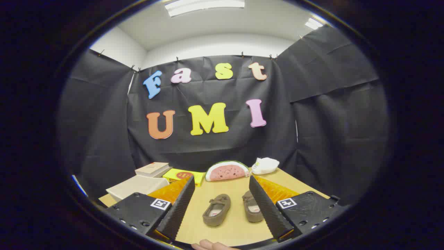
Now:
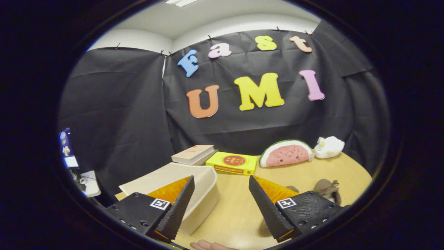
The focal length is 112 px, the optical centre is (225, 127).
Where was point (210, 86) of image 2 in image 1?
[168, 111]
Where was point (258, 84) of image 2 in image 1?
[207, 113]
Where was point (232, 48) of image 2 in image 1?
[193, 74]
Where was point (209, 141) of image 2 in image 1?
[165, 159]
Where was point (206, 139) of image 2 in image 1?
[162, 158]
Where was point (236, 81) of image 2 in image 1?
[189, 109]
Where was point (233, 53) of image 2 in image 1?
[193, 80]
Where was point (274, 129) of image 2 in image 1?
[219, 151]
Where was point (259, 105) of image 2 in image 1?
[207, 131]
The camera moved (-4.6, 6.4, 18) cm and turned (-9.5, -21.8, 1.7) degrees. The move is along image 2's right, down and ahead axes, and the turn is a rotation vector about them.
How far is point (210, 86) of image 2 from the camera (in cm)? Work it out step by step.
Match in image 1: (168, 111)
Lens distortion: too large to triangulate
Estimated depth ≈ 95.2 cm
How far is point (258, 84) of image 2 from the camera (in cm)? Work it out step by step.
Match in image 1: (207, 113)
Lens distortion: too large to triangulate
Estimated depth ≈ 81.4 cm
